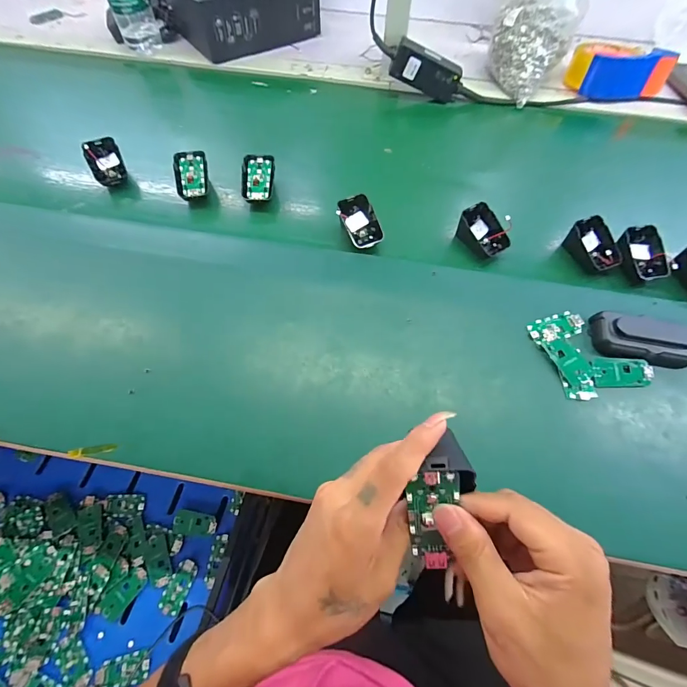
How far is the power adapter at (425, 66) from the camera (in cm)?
61.8
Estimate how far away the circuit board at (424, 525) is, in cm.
22.5
